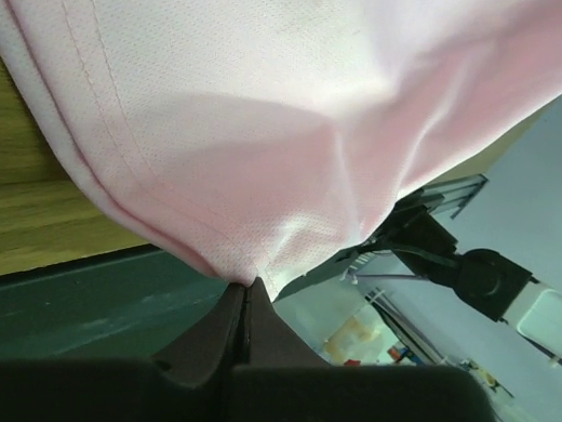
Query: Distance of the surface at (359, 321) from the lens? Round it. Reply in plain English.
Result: The range from the camera to the surface at (359, 321) is 98 cm.
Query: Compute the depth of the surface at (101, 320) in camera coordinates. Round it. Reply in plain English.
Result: The surface at (101, 320) is at a depth of 21 cm.
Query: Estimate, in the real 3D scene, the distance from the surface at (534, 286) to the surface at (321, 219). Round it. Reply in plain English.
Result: The Euclidean distance from the surface at (534, 286) to the surface at (321, 219) measures 36 cm.
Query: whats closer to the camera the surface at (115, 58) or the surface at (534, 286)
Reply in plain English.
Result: Weighing the surface at (115, 58) against the surface at (534, 286) for camera distance, the nearer is the surface at (115, 58).
